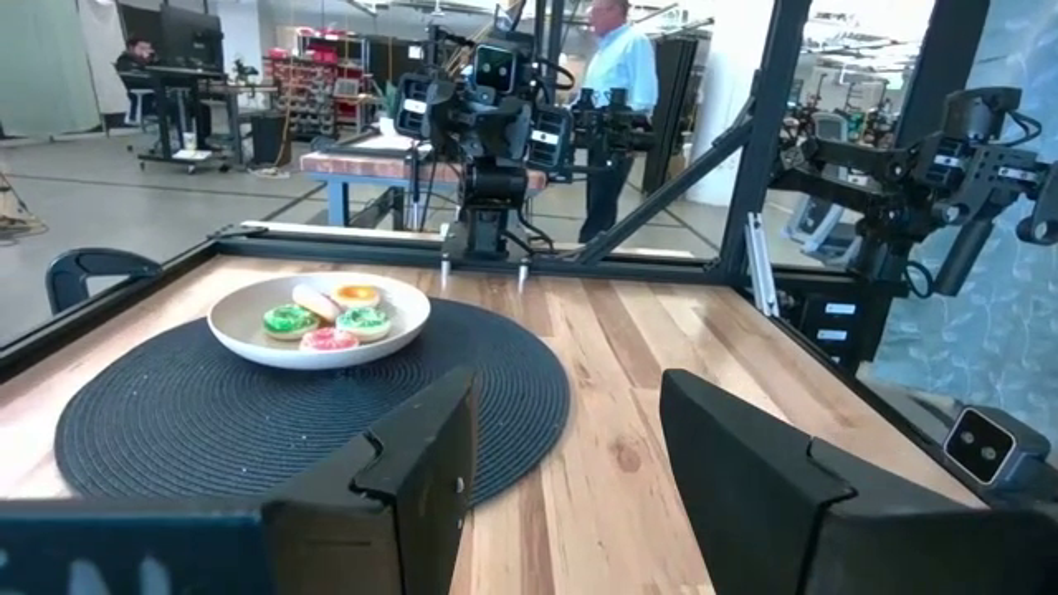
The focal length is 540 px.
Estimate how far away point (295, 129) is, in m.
4.601
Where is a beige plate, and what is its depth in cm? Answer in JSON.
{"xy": [237, 313], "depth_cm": 50.4}
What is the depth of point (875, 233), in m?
0.819
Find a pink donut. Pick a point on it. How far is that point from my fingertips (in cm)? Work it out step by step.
Where the fingertips would meet: pixel (582, 397), depth ≈ 11.0 cm
Pink donut: pixel (328, 339), depth ≈ 46.6 cm
Ahead = object depth - fingertip depth = 46.6 - 11.0 = 35.6 cm
Right of the fingertips ≈ -18.8 cm
Down from the fingertips ≈ 1.2 cm
Straight-line distance = √(ahead² + right² + down²) = √(35.6² + (-18.8)² + 1.2²) = 40.3 cm
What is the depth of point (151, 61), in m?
4.256
